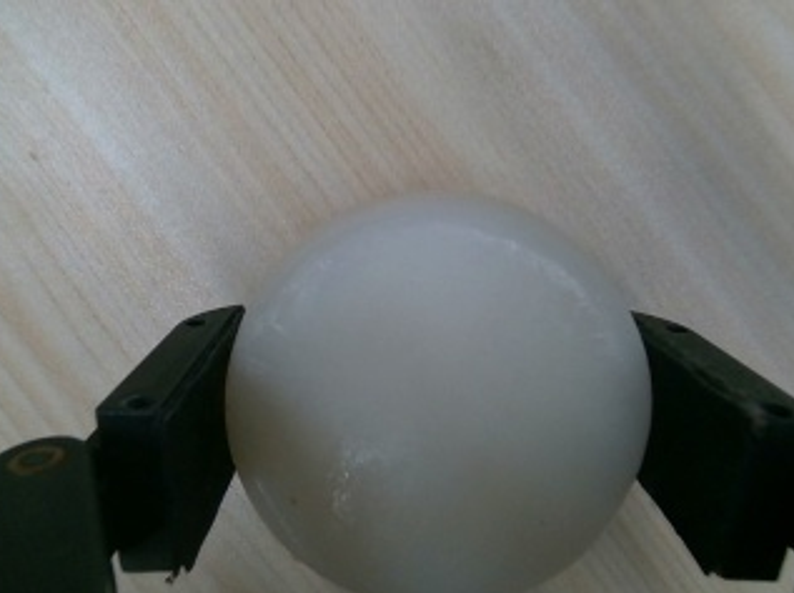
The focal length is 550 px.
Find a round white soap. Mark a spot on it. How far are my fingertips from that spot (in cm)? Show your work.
Where the fingertips would meet: pixel (415, 331), depth ≈ 11.2 cm
Round white soap: pixel (437, 391), depth ≈ 7.5 cm
Ahead = object depth − fingertip depth = 7.5 − 11.2 = -3.7 cm
Right of the fingertips ≈ 0.0 cm
Down from the fingertips ≈ 0.6 cm
Distance = √(ahead² + right² + down²) = √((-3.7)² + 0.0² + 0.6²) = 3.7 cm
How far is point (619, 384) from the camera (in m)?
0.077
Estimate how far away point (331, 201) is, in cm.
11.1
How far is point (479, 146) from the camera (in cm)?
10.9
